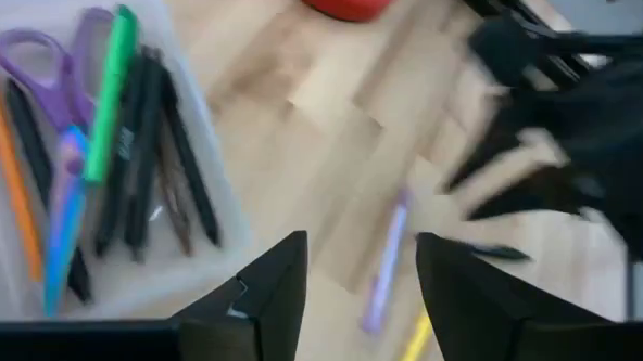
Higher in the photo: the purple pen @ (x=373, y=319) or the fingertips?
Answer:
the fingertips
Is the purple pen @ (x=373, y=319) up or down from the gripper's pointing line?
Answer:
down
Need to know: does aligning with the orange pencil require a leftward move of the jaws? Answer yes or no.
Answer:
yes
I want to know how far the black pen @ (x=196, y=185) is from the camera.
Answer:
9.3 inches
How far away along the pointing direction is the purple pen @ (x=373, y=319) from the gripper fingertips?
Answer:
4.8 inches
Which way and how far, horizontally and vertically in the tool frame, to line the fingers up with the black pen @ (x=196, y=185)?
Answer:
4.0 inches to the left; 1.0 inches down
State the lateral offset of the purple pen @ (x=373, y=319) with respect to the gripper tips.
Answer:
0.9 inches to the right
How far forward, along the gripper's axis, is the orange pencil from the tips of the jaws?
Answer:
3.9 inches
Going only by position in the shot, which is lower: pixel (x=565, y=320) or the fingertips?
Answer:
pixel (x=565, y=320)
